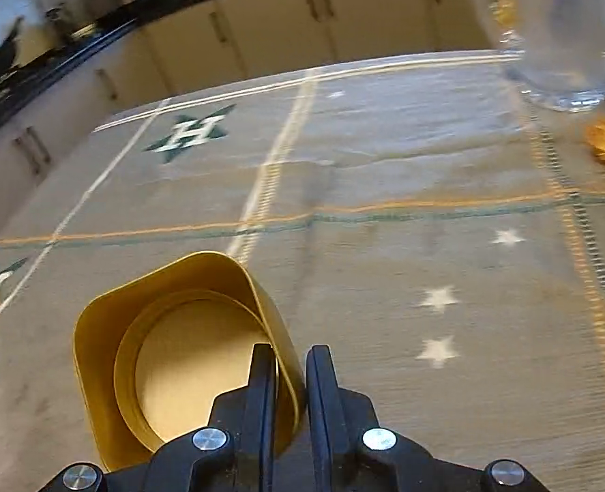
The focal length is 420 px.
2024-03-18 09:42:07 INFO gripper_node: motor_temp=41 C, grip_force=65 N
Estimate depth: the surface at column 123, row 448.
0.117 m

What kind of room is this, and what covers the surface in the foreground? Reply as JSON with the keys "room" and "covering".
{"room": "kitchen", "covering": "tablecloth"}

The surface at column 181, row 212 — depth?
0.316 m

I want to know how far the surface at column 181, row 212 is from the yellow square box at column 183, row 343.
0.199 m

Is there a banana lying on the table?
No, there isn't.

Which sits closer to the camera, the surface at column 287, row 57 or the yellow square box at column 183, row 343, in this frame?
the yellow square box at column 183, row 343

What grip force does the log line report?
65 N

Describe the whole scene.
A black two-fingered gripper has one finger inside a yellow, rounded-square container and the other outside it, above a greyish patterned cloth with stars and striped lines. A clear, glass-like object and something orange are at the right edge. Pale cupboards with a dark countertop are in the background.

